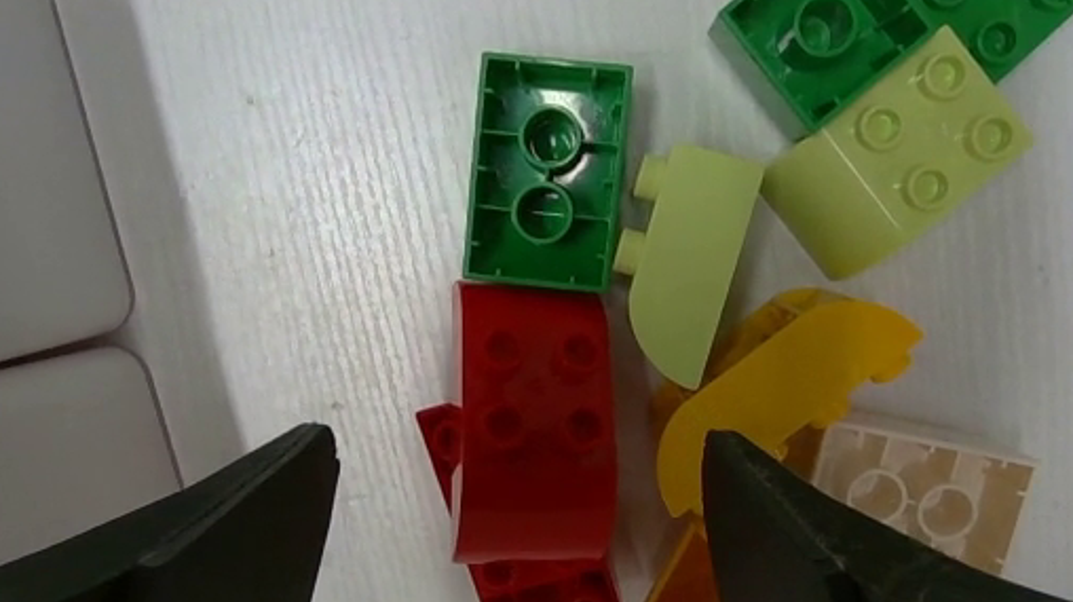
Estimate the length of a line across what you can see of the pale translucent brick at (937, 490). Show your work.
Physical span ≈ 4.8 cm
Edges: (816, 449), (1017, 518)
Span in pixels = √((1017 − 816)² + (518 − 449)²) = 213 px
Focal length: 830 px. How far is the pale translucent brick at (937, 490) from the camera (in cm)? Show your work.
Distance from the camera = focal length × physical span / span in pixels = 830 × 4.8 / 213 = 18.7 cm
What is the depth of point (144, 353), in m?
0.209
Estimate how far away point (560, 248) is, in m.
0.179
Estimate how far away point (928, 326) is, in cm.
19.7
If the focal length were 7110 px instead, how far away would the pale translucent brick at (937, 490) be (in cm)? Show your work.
Distance from the camera = focal length × physical span / span in pixels = 7110 × 4.8 / 213 = 160.2 cm
